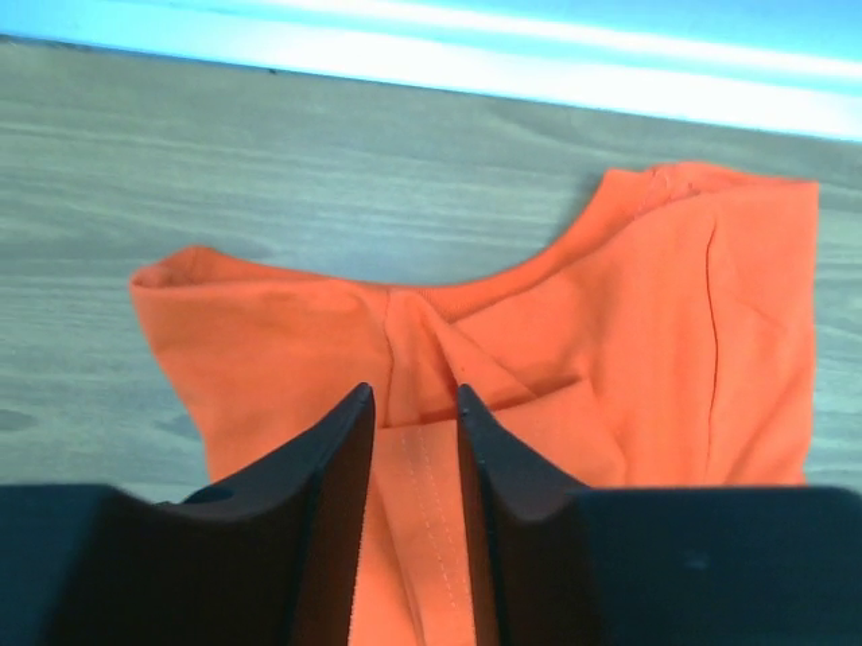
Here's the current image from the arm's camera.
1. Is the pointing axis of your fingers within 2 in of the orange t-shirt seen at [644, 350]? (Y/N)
N
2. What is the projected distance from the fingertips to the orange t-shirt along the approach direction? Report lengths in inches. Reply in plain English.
1.7 in from the fingertips.
